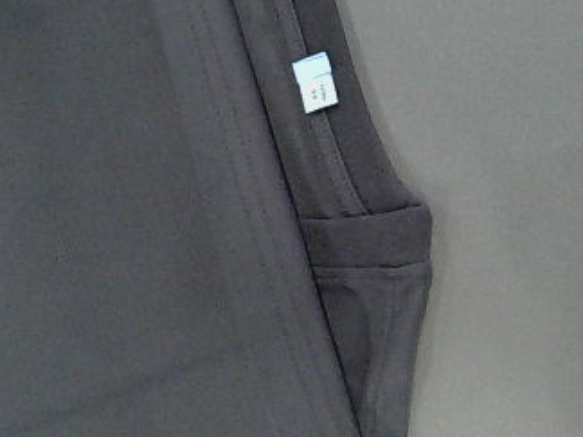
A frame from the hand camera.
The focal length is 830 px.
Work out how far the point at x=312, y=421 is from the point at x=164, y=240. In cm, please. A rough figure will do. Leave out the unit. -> 9
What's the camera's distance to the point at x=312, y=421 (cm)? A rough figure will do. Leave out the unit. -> 29
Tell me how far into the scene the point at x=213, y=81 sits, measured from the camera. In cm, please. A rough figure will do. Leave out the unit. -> 31
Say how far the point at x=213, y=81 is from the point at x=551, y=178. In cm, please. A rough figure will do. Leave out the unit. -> 13
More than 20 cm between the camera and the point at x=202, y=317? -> Yes.
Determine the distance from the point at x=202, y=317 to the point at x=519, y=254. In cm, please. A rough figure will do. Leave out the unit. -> 12
